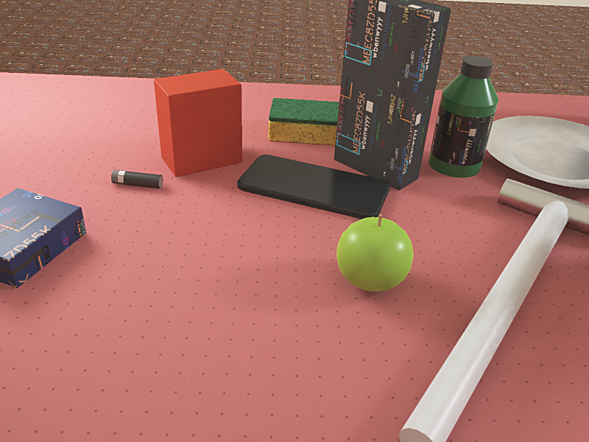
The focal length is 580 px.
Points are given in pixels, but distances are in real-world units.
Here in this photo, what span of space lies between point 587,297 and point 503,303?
9.9 cm

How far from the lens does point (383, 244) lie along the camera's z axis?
44.1cm

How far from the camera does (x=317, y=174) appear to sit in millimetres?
609

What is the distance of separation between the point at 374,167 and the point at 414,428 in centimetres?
32.8

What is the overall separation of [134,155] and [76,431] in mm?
353

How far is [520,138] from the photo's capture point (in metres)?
0.706

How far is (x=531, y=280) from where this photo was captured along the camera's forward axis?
465 mm

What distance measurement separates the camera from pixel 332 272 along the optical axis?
1.612 ft

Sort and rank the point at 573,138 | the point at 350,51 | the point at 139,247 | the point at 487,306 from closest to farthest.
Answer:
the point at 487,306 → the point at 139,247 → the point at 350,51 → the point at 573,138

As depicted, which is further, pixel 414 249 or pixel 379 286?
pixel 414 249

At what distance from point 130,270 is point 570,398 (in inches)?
13.61

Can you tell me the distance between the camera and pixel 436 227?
0.552 meters

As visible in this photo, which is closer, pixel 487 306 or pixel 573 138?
pixel 487 306

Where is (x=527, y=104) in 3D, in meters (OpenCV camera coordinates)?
(0.325, -0.162, 0.806)

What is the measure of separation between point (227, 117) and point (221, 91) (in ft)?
0.096

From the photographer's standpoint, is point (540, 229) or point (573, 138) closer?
point (540, 229)

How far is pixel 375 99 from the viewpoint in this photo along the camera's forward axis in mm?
577

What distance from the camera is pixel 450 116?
23.65 inches

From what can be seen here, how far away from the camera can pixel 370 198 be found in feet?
1.885

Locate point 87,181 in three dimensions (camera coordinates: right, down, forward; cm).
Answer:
(-21.2, -4.0, 59.3)

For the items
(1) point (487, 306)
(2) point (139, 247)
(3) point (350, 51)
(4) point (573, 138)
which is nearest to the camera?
(1) point (487, 306)

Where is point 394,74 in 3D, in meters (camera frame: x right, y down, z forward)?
(0.095, -0.140, 0.550)

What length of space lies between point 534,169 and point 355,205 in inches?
8.98
